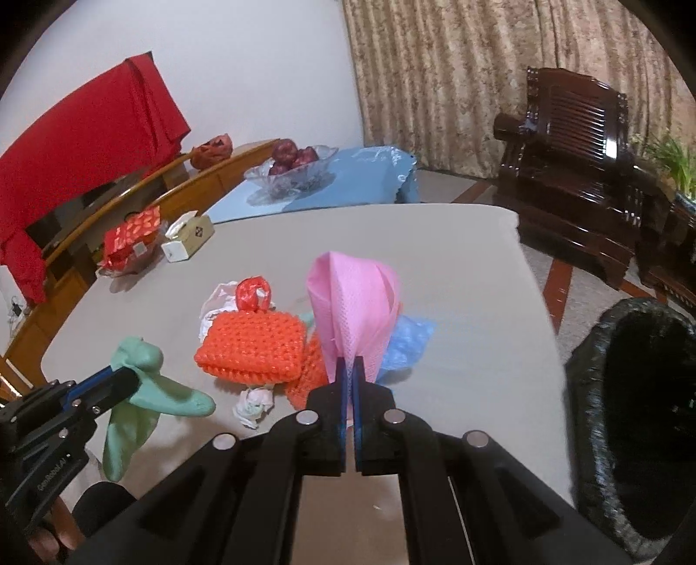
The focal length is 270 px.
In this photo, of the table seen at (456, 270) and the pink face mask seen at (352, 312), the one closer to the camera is the pink face mask.
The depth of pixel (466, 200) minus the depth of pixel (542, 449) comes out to 1.40 m.
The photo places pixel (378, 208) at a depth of 0.52 m.
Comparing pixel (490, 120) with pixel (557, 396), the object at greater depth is pixel (490, 120).
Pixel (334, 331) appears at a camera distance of 0.12 m.
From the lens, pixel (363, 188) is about 0.62 m away.
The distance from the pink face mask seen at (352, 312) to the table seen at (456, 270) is 0.28 m.
